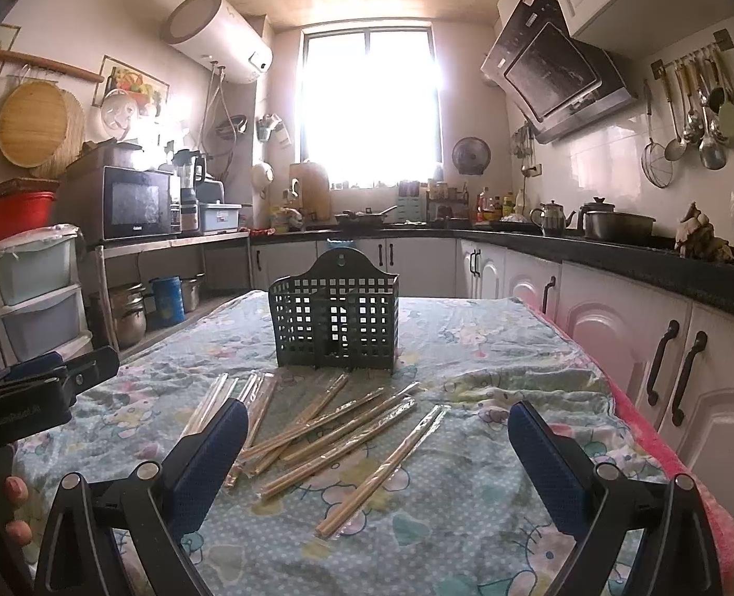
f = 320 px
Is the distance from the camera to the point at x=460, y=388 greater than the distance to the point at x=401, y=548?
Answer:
Yep
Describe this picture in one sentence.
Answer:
A wide-angle view of a kitchen shows gripper jaws over a cloth-covered surface with plastic-wrapped chopsticks and a dark perforated basket on it.
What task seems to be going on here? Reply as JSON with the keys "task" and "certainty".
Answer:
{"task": "putting the wrapped chopsticks into the dark basket", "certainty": "likely"}
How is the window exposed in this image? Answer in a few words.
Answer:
Overexposed, washed out to white
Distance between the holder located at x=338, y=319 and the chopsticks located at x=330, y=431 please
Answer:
About 17.4 cm
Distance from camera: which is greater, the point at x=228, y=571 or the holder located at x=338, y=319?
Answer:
The holder located at x=338, y=319
